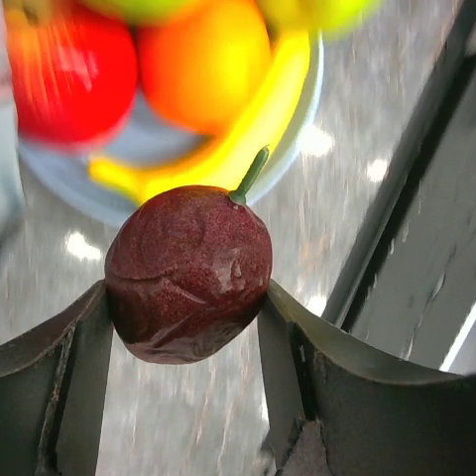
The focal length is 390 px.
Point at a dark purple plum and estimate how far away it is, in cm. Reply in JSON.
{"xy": [188, 274], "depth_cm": 12.0}
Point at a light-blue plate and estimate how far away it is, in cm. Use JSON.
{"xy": [67, 184], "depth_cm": 23.3}
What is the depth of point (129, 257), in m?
0.128
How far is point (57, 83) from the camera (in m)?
0.167
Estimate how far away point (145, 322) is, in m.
0.125
